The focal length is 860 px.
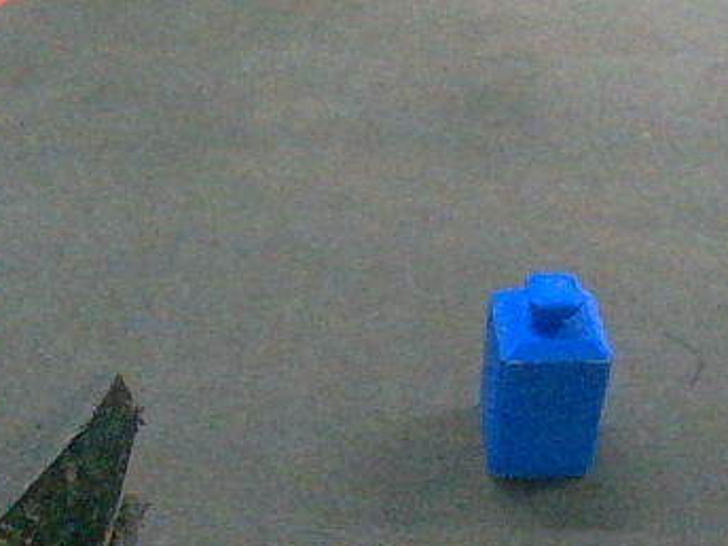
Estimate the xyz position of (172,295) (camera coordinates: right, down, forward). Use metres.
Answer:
(-0.107, 0.012, 0.491)

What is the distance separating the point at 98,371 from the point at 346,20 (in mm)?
575

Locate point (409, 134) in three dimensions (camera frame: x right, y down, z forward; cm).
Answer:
(3.6, -11.0, 67.1)

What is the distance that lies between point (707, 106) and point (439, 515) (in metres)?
0.516

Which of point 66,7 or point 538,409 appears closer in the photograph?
point 538,409

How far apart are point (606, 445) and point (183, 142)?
40.4 centimetres

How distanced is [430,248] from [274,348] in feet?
0.419

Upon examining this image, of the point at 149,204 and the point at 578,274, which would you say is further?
the point at 149,204

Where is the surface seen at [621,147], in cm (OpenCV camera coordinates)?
(20.1, -9.9, 65.4)

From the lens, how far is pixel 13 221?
561mm

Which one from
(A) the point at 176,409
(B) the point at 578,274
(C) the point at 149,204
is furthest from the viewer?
(C) the point at 149,204

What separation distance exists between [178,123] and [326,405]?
1.150 feet

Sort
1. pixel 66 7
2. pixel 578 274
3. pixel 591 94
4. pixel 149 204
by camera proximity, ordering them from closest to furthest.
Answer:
pixel 578 274, pixel 149 204, pixel 591 94, pixel 66 7

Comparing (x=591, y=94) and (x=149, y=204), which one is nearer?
(x=149, y=204)

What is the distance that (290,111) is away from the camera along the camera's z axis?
2.321 feet

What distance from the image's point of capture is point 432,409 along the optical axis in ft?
1.352

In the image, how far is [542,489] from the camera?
0.370 metres

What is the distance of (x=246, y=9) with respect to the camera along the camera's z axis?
3.070 ft

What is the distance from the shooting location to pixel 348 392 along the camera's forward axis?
1.387 feet

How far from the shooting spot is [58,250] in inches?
20.89

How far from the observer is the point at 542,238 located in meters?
0.537

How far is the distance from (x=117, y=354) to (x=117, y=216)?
0.143m

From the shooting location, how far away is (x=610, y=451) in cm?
38.7
